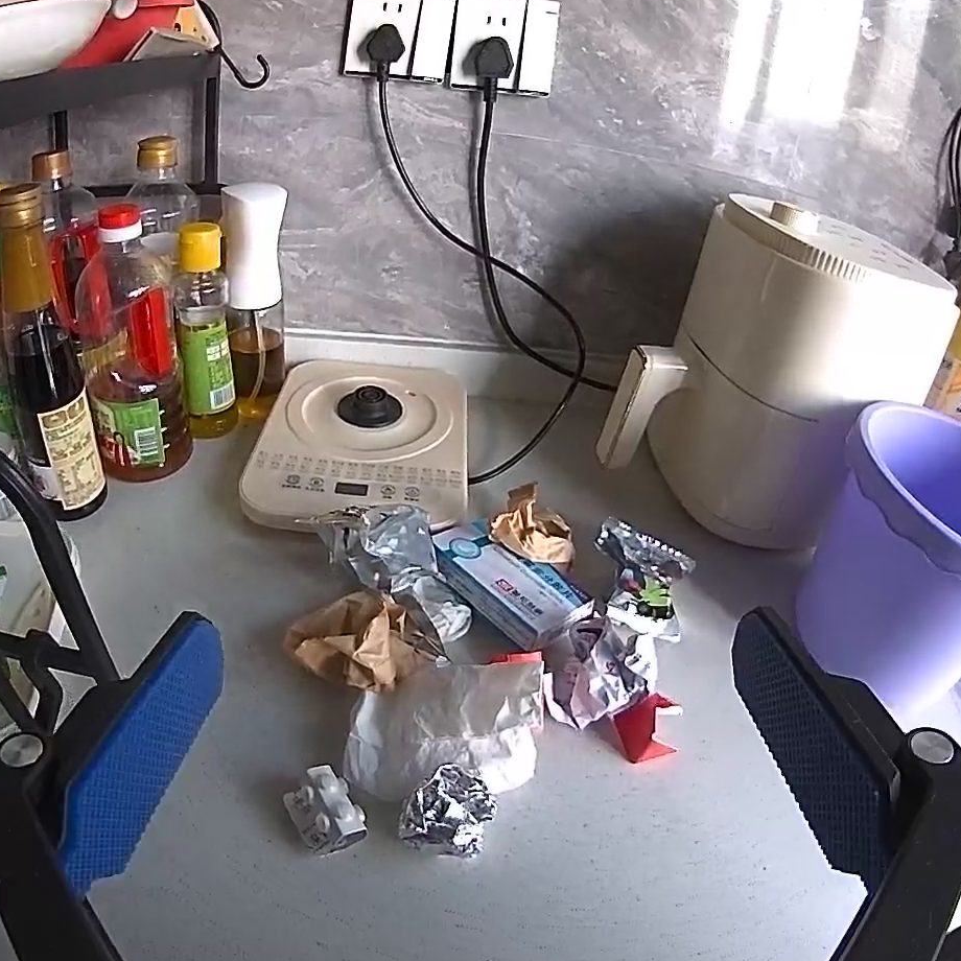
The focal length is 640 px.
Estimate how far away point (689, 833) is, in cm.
29.7
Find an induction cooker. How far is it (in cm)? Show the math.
Pixel: (361, 442)
Edges: (255, 444), (467, 444)
Size in pixels = 467 - 255 = 212 px
Real size: about 17.3 cm
Depth = focal length * real size / size in pixels = 640 * 17.3 / 212 = 52.2 cm
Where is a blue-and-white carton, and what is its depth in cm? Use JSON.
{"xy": [513, 593], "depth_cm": 39.8}
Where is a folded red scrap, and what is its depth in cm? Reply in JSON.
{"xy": [643, 726], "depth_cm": 33.3}
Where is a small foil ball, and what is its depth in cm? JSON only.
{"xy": [447, 813], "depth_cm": 26.8}
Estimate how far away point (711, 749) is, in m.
0.345
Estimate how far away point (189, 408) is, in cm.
51.7
